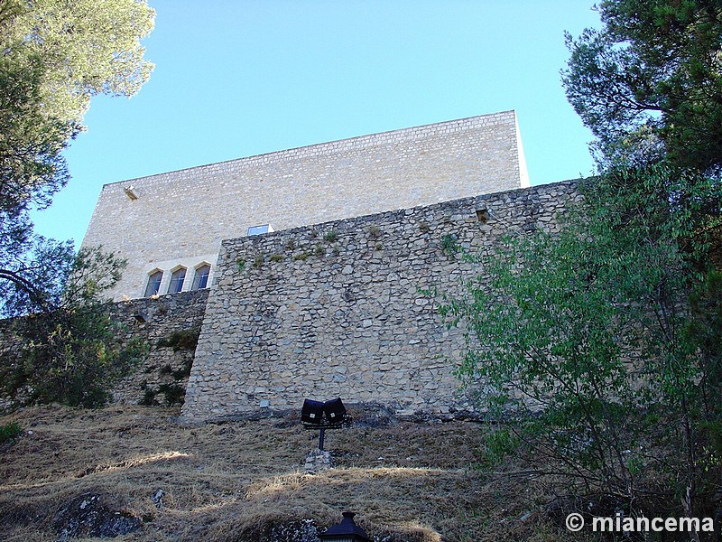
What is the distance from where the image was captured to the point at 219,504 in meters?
7.54

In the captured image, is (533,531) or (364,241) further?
(364,241)

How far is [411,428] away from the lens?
10359 mm

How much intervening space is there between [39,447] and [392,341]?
6.20 metres

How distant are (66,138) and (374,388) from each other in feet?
24.0

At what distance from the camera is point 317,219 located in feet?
66.5

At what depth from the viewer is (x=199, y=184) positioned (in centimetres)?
2311

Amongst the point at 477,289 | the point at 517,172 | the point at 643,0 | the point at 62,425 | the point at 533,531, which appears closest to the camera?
the point at 533,531

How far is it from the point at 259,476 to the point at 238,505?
125 centimetres

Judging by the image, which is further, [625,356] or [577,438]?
[625,356]

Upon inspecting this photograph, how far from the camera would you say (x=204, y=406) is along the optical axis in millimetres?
12289

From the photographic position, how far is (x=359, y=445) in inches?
390

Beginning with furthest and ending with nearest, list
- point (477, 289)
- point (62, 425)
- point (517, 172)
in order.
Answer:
point (517, 172) → point (62, 425) → point (477, 289)

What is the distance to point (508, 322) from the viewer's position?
695 centimetres

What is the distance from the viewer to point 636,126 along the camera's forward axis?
1024 centimetres

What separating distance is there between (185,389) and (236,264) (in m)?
2.85

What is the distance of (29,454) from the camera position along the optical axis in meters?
10.4

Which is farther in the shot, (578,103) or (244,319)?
(244,319)

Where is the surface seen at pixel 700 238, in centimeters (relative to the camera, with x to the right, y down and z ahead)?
(453, -43, 862)

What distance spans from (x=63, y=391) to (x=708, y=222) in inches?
385

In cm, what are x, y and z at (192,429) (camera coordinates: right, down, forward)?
(-301, 283, 1158)

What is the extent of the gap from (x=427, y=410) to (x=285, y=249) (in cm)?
494

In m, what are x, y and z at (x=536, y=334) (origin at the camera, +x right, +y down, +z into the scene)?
(1.84, 0.67, 6.77)
